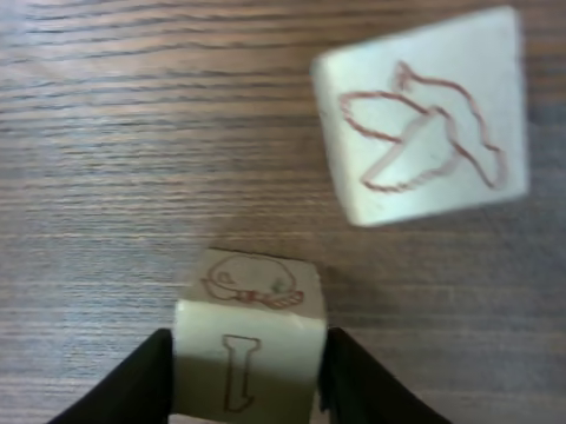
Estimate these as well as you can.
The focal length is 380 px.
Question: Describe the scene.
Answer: Two pale blocks with reddish-brown outline drawings are seen from above on a brown wood-grain surface. One is between two dark gripper fingers at the bottom and shows a letter I on one face, while the other sits at the upper right with a bird-like drawing on top.

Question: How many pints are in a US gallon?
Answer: Eight pints

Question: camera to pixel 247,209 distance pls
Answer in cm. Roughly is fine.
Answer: Roughly 10 cm.

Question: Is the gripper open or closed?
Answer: The gripper looks partly open, with its dark fingers on either side of a pale block.

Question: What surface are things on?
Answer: They are on a brown surface with a streaky wood grain.

